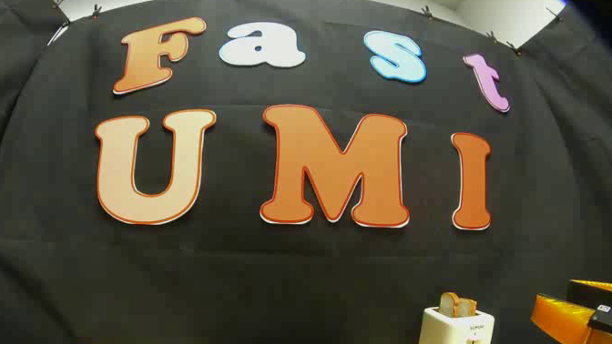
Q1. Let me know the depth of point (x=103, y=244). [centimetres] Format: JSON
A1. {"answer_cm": 53.1}

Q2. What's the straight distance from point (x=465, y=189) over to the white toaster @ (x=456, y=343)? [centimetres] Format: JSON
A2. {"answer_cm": 49.0}

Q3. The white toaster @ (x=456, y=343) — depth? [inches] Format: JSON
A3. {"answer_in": 18.4}

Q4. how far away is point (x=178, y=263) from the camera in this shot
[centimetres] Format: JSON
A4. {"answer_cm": 56.7}

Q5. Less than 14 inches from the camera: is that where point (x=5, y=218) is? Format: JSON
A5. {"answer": false}

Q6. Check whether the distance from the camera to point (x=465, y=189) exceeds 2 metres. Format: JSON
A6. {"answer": false}

